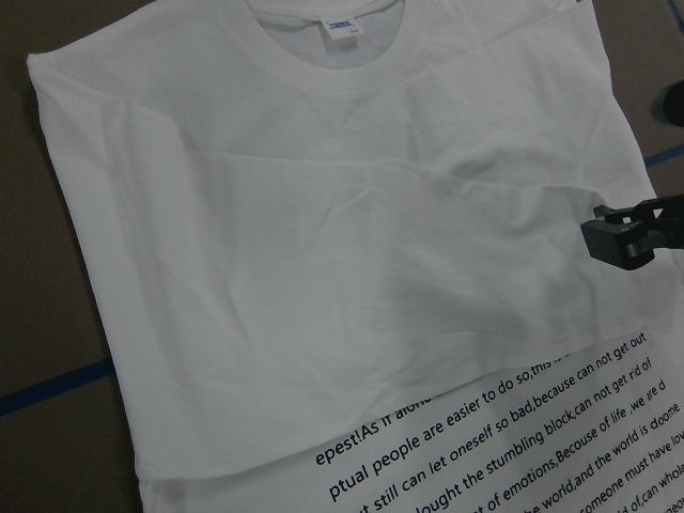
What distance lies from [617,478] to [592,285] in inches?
6.18

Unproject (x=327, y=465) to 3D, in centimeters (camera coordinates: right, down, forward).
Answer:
(-1.0, 13.5, 32.7)

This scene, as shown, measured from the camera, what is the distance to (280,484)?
314mm

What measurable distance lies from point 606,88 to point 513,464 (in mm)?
341

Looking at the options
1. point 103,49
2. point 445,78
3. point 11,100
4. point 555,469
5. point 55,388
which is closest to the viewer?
point 55,388

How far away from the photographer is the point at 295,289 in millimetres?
341

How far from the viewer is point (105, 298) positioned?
0.302 m

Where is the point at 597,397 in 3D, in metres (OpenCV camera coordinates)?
(0.212, 0.114, 0.412)

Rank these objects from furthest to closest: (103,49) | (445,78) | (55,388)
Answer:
(445,78), (103,49), (55,388)

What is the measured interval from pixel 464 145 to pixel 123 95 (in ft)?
0.864

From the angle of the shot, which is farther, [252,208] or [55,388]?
[252,208]

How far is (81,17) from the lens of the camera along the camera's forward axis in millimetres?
339

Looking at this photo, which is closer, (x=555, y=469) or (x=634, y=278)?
(x=555, y=469)

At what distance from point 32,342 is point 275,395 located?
145 millimetres

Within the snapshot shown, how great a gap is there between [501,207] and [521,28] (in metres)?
0.190

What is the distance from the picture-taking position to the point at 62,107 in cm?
31.9

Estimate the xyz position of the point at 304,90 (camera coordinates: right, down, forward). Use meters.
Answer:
(-0.030, -0.130, 0.381)

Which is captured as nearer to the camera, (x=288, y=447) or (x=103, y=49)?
(x=288, y=447)

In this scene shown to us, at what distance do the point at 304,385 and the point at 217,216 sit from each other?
0.127 metres

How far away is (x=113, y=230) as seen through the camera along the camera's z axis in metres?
0.312

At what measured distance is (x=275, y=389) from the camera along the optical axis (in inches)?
12.61

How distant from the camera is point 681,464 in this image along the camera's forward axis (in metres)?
0.426

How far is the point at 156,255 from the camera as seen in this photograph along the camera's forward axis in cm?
31.6
